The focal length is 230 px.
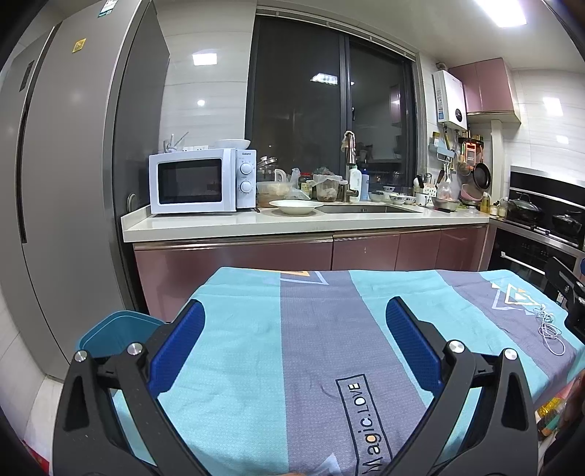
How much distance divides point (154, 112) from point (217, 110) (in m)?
0.36

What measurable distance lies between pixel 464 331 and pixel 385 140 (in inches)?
65.45

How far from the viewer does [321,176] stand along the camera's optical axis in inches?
49.46

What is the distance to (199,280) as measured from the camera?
2.319 ft

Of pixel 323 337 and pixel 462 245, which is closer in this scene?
pixel 323 337

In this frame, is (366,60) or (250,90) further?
(366,60)

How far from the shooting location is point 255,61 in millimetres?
1099

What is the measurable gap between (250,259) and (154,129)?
33.05 inches

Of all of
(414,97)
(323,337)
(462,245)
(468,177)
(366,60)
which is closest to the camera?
(323,337)

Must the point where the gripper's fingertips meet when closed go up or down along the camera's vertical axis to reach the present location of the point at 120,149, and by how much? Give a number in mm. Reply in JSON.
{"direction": "up", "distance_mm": 327}

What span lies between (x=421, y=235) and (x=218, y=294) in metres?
0.95

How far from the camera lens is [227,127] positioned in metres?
1.10

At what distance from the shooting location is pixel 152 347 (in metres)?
0.07

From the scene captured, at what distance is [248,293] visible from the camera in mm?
450

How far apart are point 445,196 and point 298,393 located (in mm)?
1614

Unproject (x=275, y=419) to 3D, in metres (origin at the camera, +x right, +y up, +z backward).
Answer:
(-0.020, -0.195, -0.183)

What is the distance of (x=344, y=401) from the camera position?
0.21 metres

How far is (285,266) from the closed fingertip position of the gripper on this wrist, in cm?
66.0

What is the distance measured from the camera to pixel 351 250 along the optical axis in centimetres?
85.4

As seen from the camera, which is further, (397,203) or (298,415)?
(397,203)

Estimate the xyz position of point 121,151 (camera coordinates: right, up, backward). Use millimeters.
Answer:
(-591, 292, -563)

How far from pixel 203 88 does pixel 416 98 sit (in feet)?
5.67

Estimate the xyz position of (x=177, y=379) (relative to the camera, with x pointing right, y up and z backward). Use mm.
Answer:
(-148, -181, -216)

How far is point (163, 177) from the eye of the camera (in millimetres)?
762

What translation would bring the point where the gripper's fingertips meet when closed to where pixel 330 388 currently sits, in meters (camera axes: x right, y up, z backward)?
(0.045, -0.150, -0.098)

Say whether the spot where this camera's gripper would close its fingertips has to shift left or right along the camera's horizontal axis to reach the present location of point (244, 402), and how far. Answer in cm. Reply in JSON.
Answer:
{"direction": "left", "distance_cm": 5.7}

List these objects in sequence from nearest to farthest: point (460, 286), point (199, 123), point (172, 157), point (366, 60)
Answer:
point (460, 286), point (172, 157), point (199, 123), point (366, 60)
